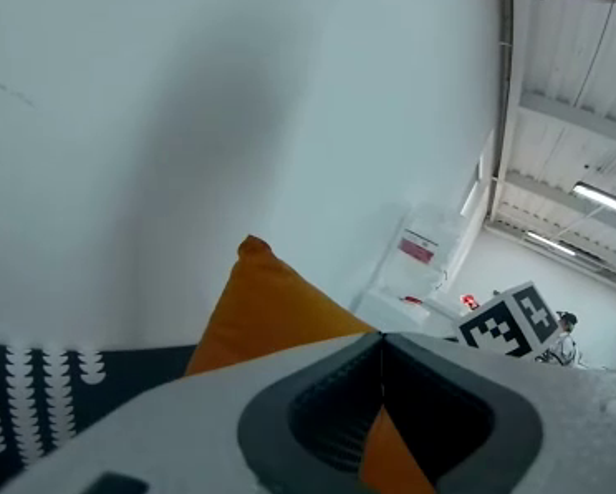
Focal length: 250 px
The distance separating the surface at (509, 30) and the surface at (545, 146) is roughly 1673 mm.
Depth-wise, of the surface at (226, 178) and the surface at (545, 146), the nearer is the surface at (226, 178).
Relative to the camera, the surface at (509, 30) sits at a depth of 951 mm.
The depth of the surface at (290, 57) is 411 mm.
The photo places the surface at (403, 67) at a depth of 620 mm.
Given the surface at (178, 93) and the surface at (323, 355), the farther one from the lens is the surface at (178, 93).
